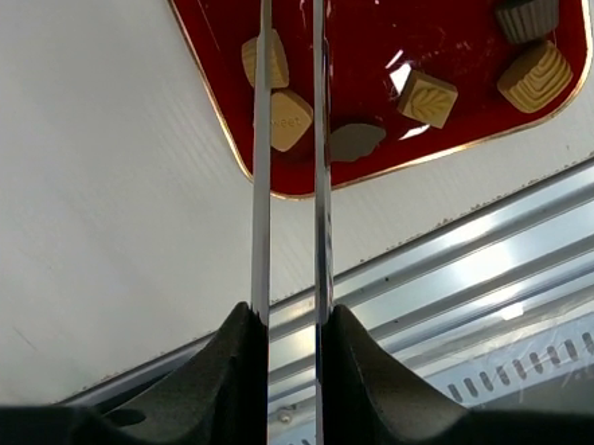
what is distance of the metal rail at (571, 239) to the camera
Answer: approximately 0.289 m
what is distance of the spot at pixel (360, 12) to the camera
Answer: approximately 0.248 m
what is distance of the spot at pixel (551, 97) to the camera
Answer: approximately 0.233 m
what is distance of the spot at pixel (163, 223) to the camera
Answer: approximately 0.304 m
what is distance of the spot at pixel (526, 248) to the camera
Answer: approximately 0.294 m
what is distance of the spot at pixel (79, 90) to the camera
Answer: approximately 0.275 m
